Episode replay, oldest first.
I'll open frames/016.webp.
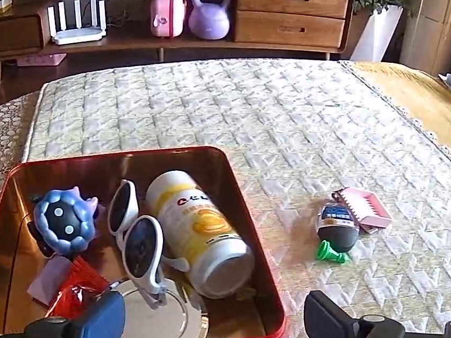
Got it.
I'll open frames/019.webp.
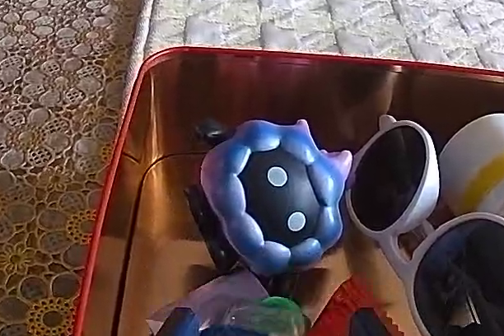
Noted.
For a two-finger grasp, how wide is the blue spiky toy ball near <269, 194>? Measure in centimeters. 4.3
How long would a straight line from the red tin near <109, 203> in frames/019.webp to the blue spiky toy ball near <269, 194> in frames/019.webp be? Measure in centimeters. 4.8
